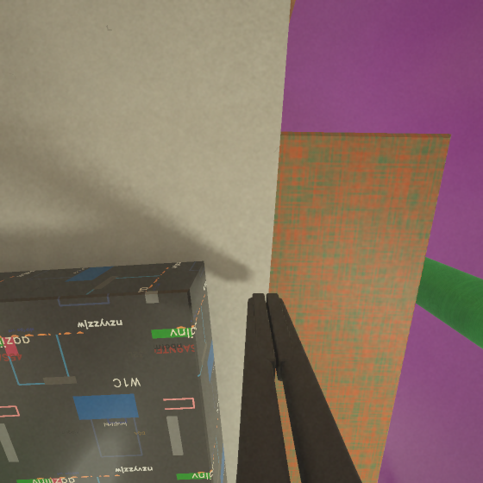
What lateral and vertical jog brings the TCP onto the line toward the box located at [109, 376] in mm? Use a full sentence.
The sideways and vertical offset from the gripper's axis to the box located at [109, 376] is 62mm left and 22mm down.

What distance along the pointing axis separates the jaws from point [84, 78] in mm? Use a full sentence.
Only counting the approach direction, point [84, 78] is forward of the fingertip plane by 16mm.

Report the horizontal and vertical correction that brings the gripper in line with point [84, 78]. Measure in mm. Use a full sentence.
Centering the claw on point [84, 78] means moving it 75mm left and 92mm up.

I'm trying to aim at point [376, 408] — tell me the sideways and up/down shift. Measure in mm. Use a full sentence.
The horizontal and vertical correction to target point [376, 408] is 67mm right and 76mm down.

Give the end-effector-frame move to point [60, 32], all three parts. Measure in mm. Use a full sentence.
To touch point [60, 32], the robot must shift its gripper 81mm left, 108mm up and 17mm forward.

